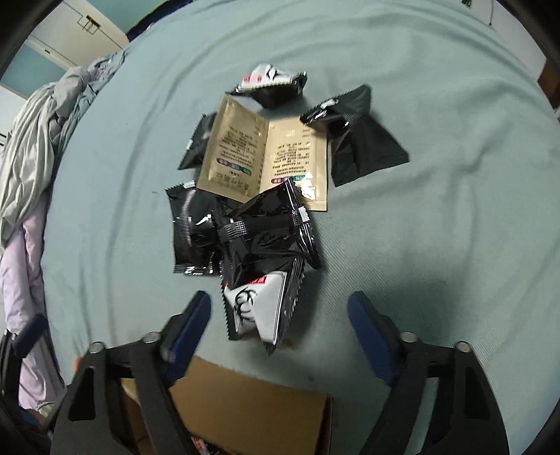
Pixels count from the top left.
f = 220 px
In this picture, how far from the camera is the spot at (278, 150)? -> 15.1 centimetres or so.
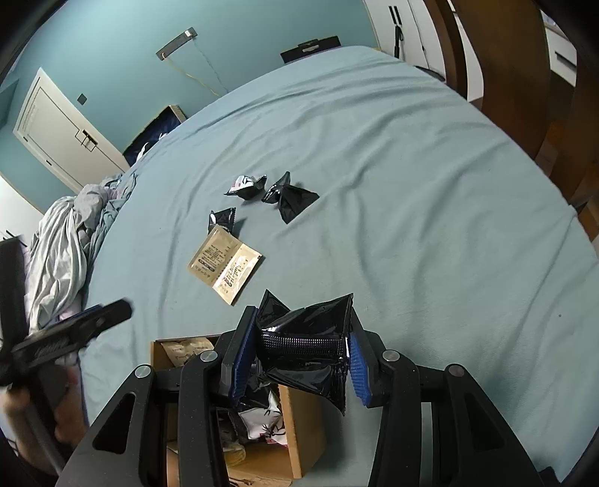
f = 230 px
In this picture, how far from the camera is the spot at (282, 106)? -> 48.4 centimetres or so.
